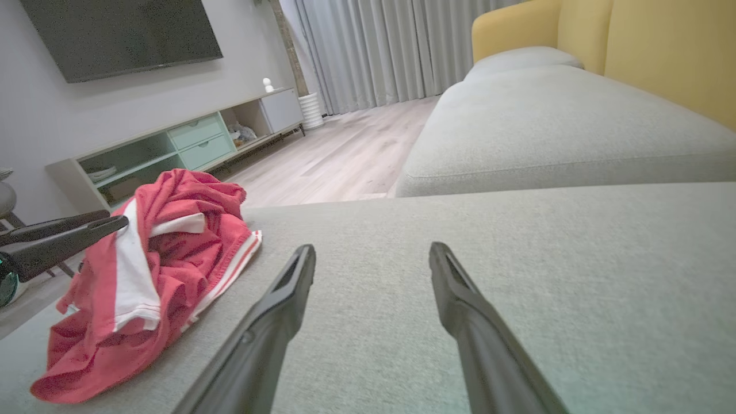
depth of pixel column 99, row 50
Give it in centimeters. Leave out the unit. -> 160.5
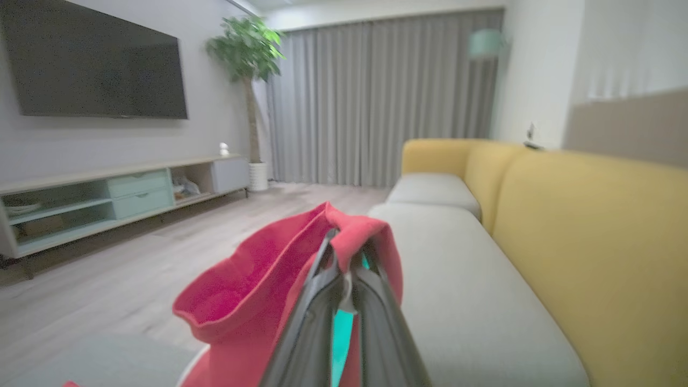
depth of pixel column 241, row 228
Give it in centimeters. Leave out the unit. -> 211.8
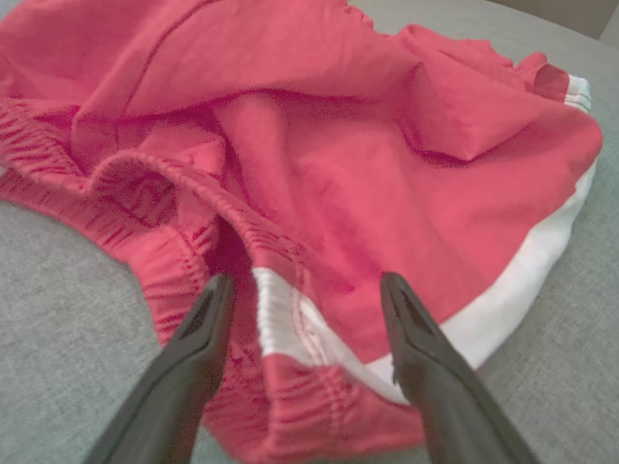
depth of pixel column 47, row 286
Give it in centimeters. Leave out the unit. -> 12.3
